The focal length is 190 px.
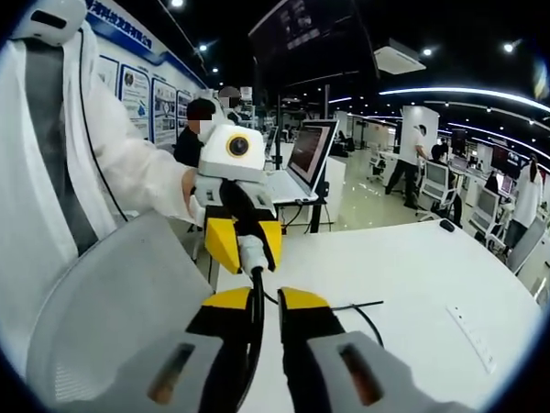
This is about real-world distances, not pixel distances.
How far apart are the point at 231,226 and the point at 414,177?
3.623 m

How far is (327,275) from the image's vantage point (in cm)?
47.4

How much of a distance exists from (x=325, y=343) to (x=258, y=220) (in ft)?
0.420

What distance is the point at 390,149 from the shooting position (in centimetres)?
451.3

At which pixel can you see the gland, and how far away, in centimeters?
[250,254], 13.6 centimeters

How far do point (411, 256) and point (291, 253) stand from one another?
1.384 feet

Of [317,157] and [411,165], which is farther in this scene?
[411,165]

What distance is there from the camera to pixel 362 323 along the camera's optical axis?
0.326 meters

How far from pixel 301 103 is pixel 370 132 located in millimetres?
2195

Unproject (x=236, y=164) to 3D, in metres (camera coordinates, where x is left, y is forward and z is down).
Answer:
(0.044, 0.220, -0.049)

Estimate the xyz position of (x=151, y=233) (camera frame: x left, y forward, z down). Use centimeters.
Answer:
(21.2, 28.2, 4.8)

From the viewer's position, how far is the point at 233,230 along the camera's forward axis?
0.151 m

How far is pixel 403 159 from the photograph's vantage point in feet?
9.277

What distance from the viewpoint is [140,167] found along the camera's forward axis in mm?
271

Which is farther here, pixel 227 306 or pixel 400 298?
pixel 400 298

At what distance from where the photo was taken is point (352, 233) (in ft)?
2.193

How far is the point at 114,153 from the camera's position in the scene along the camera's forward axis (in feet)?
0.782

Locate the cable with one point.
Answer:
[255, 289]

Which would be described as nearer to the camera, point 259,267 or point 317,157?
point 259,267
